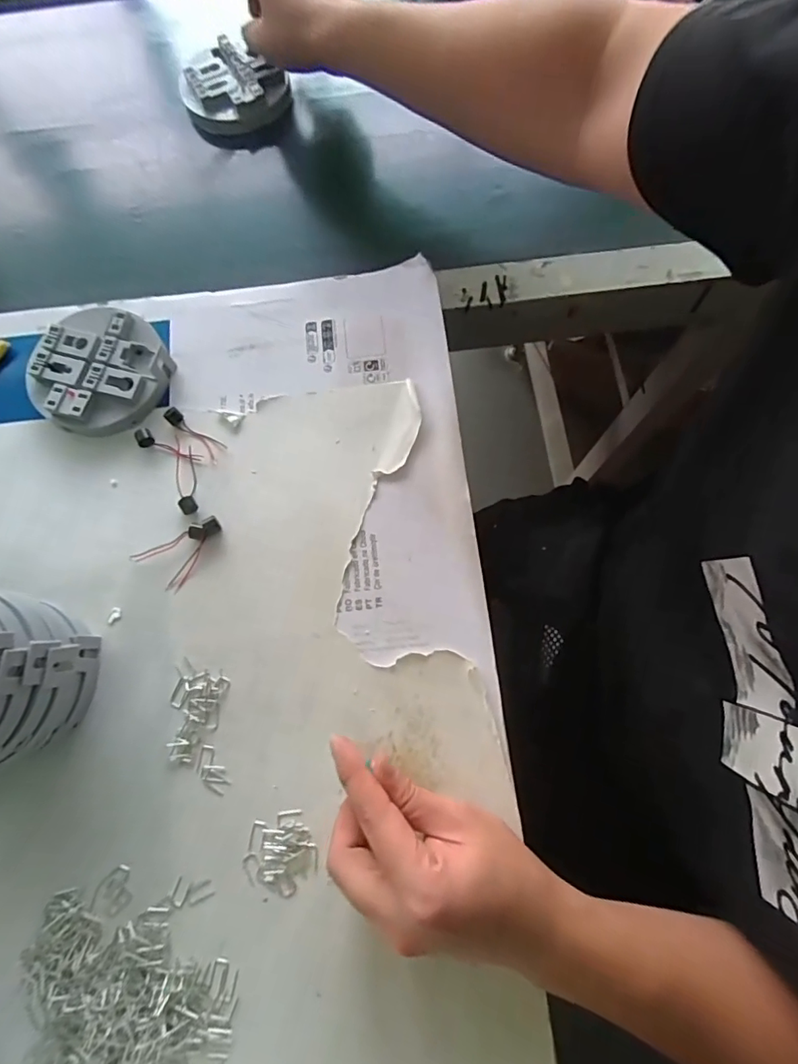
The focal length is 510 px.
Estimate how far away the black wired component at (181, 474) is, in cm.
37.8
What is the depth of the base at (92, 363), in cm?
39.6
